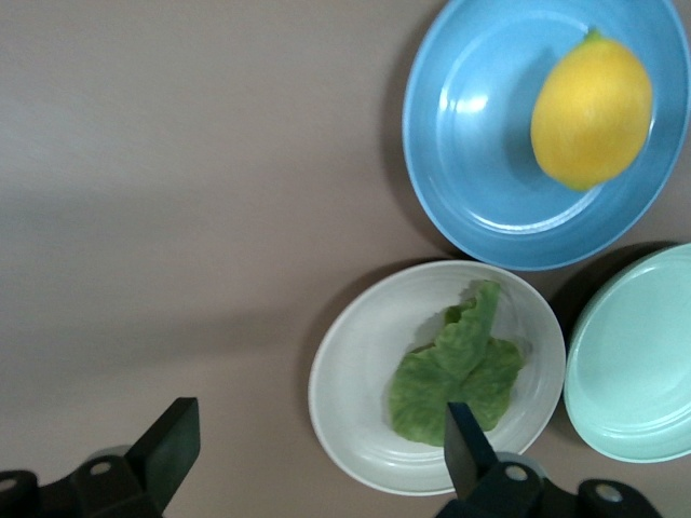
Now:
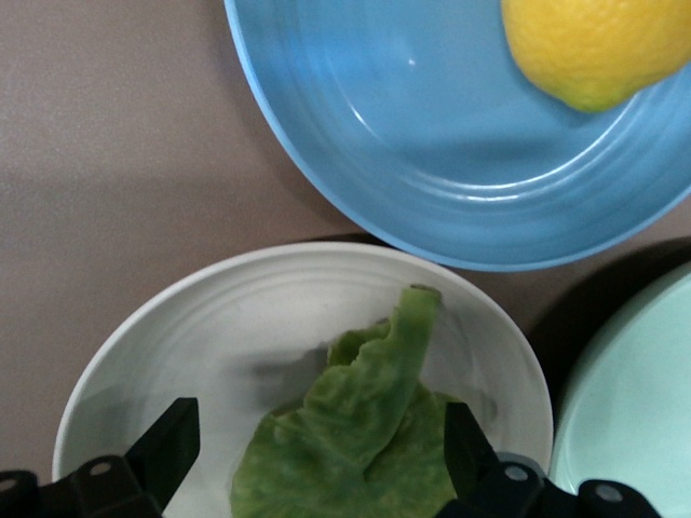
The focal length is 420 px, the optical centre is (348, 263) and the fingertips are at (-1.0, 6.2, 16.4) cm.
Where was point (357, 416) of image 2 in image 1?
[461, 350]
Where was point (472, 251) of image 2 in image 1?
[519, 261]
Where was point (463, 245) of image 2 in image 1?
[514, 257]
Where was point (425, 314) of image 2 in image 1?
[494, 295]
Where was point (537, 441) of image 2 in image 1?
[557, 366]
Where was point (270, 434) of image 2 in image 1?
[408, 365]
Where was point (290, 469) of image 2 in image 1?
[421, 384]
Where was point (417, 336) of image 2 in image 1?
[490, 307]
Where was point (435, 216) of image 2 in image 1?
[499, 242]
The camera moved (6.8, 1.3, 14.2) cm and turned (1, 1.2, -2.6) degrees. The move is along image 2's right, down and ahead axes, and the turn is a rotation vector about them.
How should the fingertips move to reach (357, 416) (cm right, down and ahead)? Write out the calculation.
In image 1: (461, 350)
Lens distortion: small
With the camera's turn undone = (461, 350) rotated by (-1, -1.2, 2.6) degrees = (448, 362)
Disparity in x = 448 - 357 = 91 px
Pixels from centre = 448 - 348 = 100 px
Depth = (focal length * move right - pixels from centre * move ahead) / disparity = (420 * 6.8 - 100 * 14.2) / 91 = (2856 - 1420) / 91 = 1436 / 91 = 15.8 cm
Right of the camera = (x - centre x) * depth / focal length = (357 - 348) * 15.8 / 420 = 0.3 cm
Down from the camera = (y - centre y) * depth / focal length = (416 - 263) * 15.8 / 420 = 5.8 cm
From the fingertips = (right, down, depth) - fingertips = (0.3, 5.8, 15.8) - (-1.0, 6.2, 16.4) = (1.3, -0.4, -0.6) cm
Between the fingers? yes
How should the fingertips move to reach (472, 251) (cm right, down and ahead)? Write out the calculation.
In image 1: (519, 261)
Lens distortion: small
With the camera's turn undone = (519, 261) rotated by (-1, -1.2, 2.6) degrees = (509, 276)
Disparity in x = 509 - 472 = 37 px
Pixels from centre = 509 - 348 = 161 px
Depth = (focal length * move right - pixels from centre * move ahead) / disparity = (420 * 6.8 - 161 * 14.2) / 37 = (2856 - 2286.2) / 37 = 569.8 / 37 = 15.4 cm
Right of the camera = (x - centre x) * depth / focal length = (472 - 348) * 15.4 / 420 = 4.5 cm
Down from the camera = (y - centre y) * depth / focal length = (251 - 263) * 15.4 / 420 = -0.4 cm
From the fingertips = (right, down, depth) - fingertips = (4.5, -0.4, 15.4) - (-1.0, 6.2, 16.4) = (5.5, -6.6, -1.0) cm
Between the fingers? no
